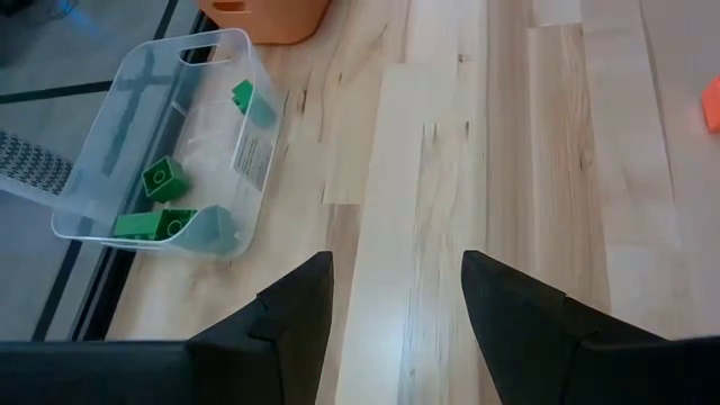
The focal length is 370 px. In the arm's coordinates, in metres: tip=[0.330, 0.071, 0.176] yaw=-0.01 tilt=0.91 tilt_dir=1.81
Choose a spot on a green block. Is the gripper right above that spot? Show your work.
Green block: pixel (165, 181)
Spot straight below the gripper: (454, 351)
Gap right in the picture ~ -0.250 m
Gap up in the picture ~ 0.160 m
Picture right, in the arm's axes = (cos(yaw), sin(yaw)) = (cos(-0.01), sin(-0.01)) = (1.000, -0.010)
Picture up, in the arm's axes = (-sin(yaw), cos(yaw)) = (0.010, 1.000)
Move = gap right * picture right + gap up * picture up = -0.250 * (1.000, -0.010) + 0.160 * (0.010, 1.000) = (-0.248, 0.163) m
Goal = tip + move = (0.330, 0.071) + (-0.248, 0.163) = (0.082, 0.234) m
Length of the move = sqrt((-0.248)**2 + 0.163**2) = 0.297 m
Lined up (within 0.02 m)? 0.297 >= 0.02, so no
